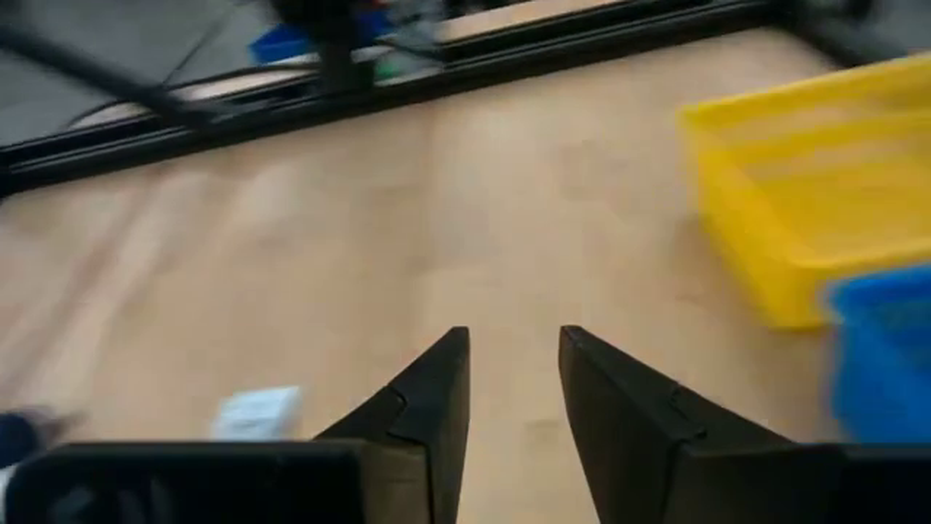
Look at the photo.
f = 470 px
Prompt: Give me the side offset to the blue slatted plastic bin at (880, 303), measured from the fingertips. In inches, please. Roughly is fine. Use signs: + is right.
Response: 5

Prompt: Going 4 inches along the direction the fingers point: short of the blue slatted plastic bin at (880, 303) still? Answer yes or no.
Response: No

